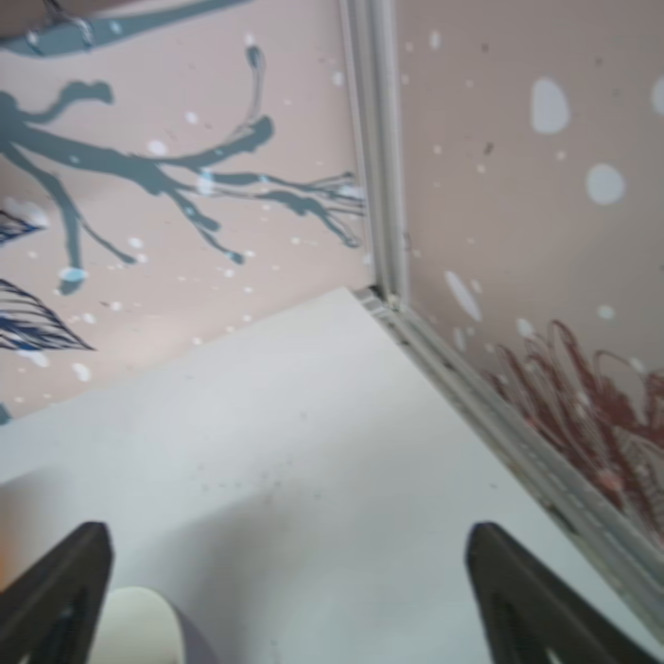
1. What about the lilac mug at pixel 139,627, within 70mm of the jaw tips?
no
